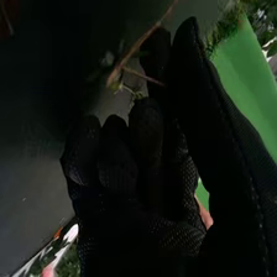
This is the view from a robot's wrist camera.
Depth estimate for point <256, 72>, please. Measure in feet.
4.0

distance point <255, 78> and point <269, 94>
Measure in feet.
0.5

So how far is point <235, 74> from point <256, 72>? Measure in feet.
0.6

